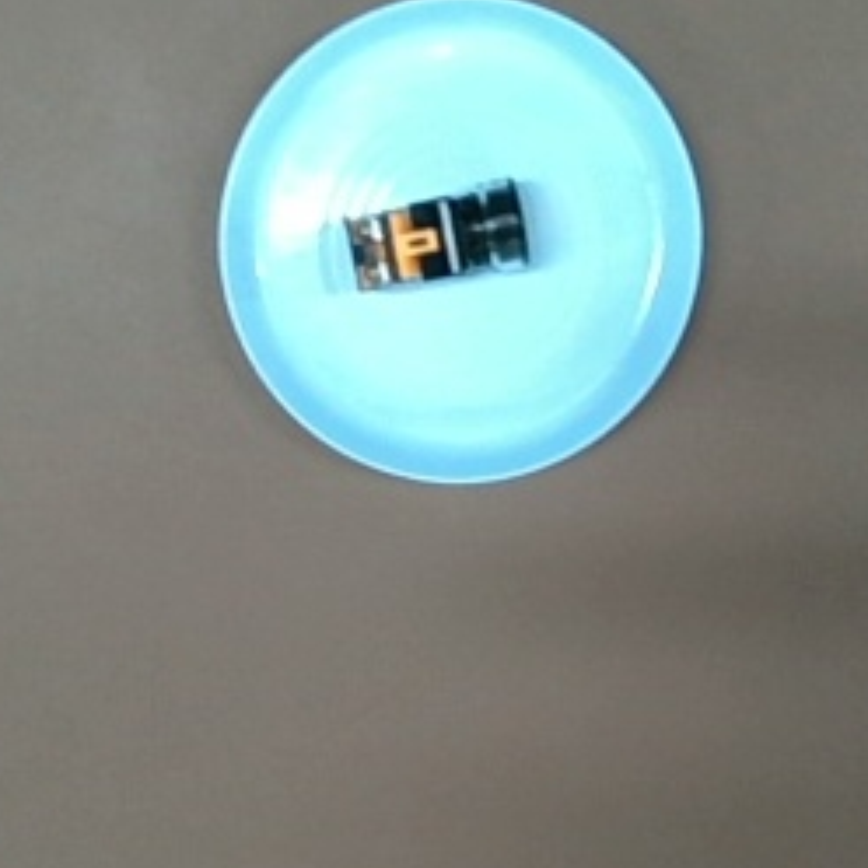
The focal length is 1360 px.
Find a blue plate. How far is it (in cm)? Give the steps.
Position in the image: (484, 376)
Edges: (222, 238), (701, 238)
Apparent size = 701 - 222 = 479 px
Real size ~ 18.6 cm
Distance = focal length * real size / apparent size = 1360 * 18.6 / 479 = 52.8 cm
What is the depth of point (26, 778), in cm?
59.7
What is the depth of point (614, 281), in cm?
53.3
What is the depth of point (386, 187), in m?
0.53
